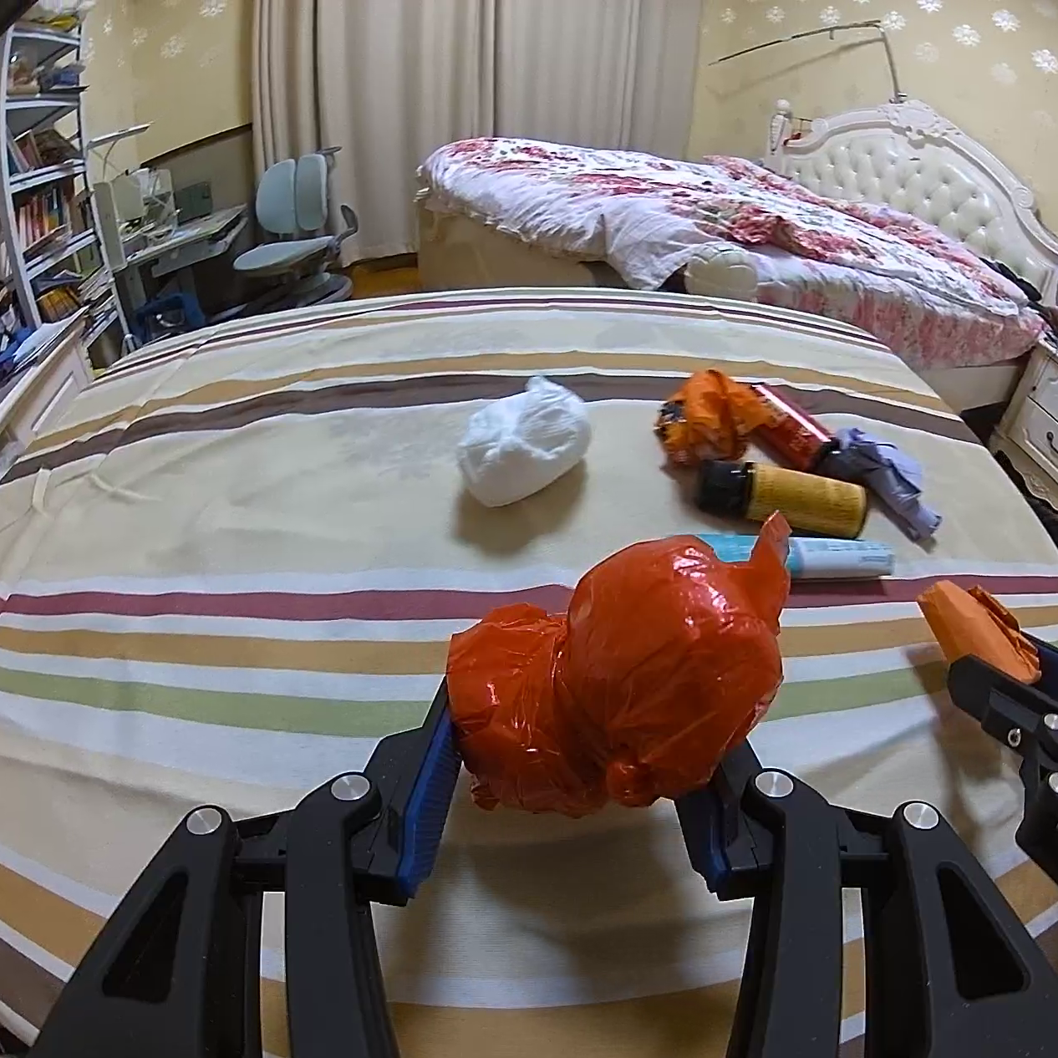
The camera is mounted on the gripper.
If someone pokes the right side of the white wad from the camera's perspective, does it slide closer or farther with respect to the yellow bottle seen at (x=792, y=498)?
farther
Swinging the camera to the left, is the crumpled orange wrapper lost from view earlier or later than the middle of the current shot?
earlier
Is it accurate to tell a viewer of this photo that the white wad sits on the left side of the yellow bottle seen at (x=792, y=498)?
yes
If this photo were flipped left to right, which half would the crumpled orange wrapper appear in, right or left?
left
